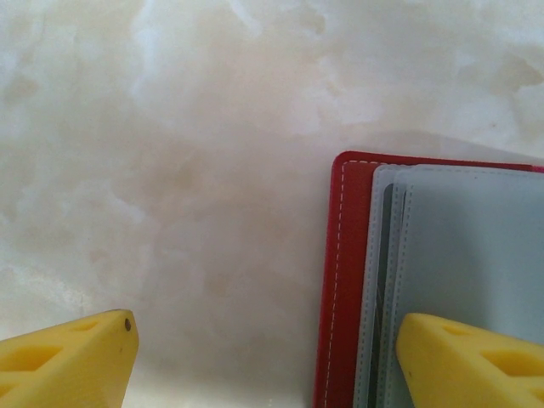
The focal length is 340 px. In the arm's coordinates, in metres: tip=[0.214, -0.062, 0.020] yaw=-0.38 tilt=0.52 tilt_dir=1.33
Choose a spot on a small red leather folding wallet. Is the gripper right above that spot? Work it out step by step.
Small red leather folding wallet: pixel (354, 167)
Spot straight below the gripper: (272, 316)
Error right in the picture ≈ 0.025 m
Error up in the picture ≈ 0.048 m
Picture right, in the arm's axes = (cos(yaw), sin(yaw)) = (cos(-0.38), sin(-0.38)) = (0.929, -0.371)
Picture up, in the arm's axes = (-sin(yaw), cos(yaw)) = (0.371, 0.929)
Move = error right * picture right + error up * picture up = 0.025 * (0.929, -0.371) + 0.048 * (0.371, 0.929) = (0.041, 0.035) m
Goal = tip + move = (0.214, -0.062) + (0.041, 0.035) = (0.255, -0.027) m
Length of the move = sqrt(0.041^2 + 0.035^2) = 0.054 m
Lined up (within 0.02 m)? 0.054 >= 0.02, so no
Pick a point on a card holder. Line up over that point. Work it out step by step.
Card holder: pixel (465, 261)
Spot straight below the gripper: (272, 316)
Error right in the picture ≈ 0.057 m
Error up in the picture ≈ 0.019 m
Picture right, in the arm's axes = (cos(yaw), sin(yaw)) = (cos(-0.38), sin(-0.38)) = (0.929, -0.371)
Picture up, in the arm's axes = (-sin(yaw), cos(yaw)) = (0.371, 0.929)
Move = error right * picture right + error up * picture up = 0.057 * (0.929, -0.371) + 0.019 * (0.371, 0.929) = (0.060, -0.003) m
Goal = tip + move = (0.214, -0.062) + (0.060, -0.003) = (0.274, -0.065) m
Length of the move = sqrt(0.060^2 + (-0.003)^2) = 0.060 m
Lined up to begin with (within 0.02 m)? 0.060 >= 0.02, so no
